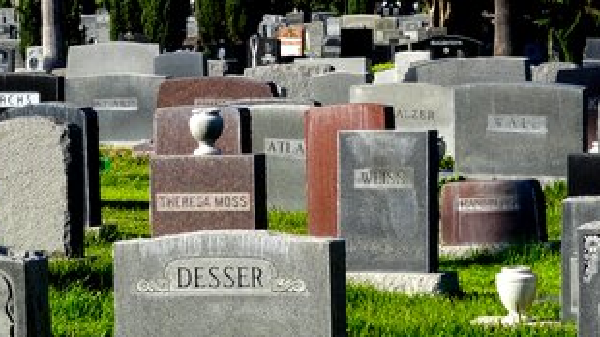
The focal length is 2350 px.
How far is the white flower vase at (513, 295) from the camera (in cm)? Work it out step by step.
Endpoints: (515, 266), (515, 324)
True span ≈ 35.2 cm
Span in the image = 324 - 266 = 58 px
Distance from the camera = focal length · true span / span in the image = 2350 · 35.2 / 58 = 1426.2 cm
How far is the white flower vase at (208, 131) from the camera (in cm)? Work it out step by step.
Endpoints: (205, 108), (205, 155)
True span ≈ 32.7 cm
Span in the image = 155 - 108 = 47 px
Distance from the camera = focal length · true span / span in the image = 2350 · 32.7 / 47 = 1635.0 cm
